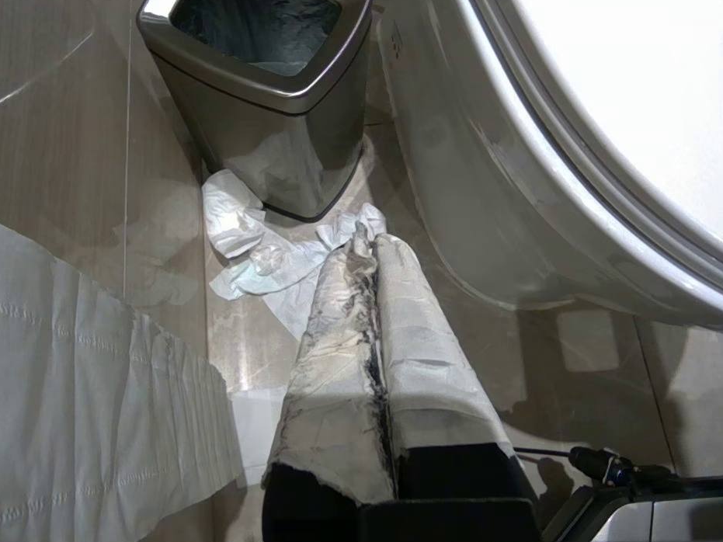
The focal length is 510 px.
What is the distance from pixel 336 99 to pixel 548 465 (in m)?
0.527

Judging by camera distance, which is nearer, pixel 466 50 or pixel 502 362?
pixel 466 50

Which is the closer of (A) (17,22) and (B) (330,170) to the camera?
(A) (17,22)

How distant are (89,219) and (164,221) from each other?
185 millimetres

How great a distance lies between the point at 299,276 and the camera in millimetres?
757

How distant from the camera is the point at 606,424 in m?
0.677

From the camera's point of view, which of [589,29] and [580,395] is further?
[580,395]

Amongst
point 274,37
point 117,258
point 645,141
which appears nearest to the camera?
point 645,141

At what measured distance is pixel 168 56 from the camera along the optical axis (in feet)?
1.741

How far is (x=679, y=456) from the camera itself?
66.5 cm

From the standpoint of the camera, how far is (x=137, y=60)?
55.5cm

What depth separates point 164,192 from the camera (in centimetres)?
61.3

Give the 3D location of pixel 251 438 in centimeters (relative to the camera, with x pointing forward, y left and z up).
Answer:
(69.4, 15.5, -23.5)

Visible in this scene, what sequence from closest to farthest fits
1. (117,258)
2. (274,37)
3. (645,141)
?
(645,141)
(117,258)
(274,37)

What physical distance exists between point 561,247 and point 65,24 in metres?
0.440

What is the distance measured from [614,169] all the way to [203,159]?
1.956 ft

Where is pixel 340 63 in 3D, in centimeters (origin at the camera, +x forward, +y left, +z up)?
(51.8, 2.2, 21.2)

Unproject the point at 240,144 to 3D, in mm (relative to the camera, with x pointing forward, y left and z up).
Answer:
(624, 152, 159)

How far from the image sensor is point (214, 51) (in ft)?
1.720

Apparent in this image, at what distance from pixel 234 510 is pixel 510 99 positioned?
0.605m

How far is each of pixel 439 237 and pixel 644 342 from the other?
1.021ft

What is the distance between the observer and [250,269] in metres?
0.760

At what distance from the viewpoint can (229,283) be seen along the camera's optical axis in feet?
2.491
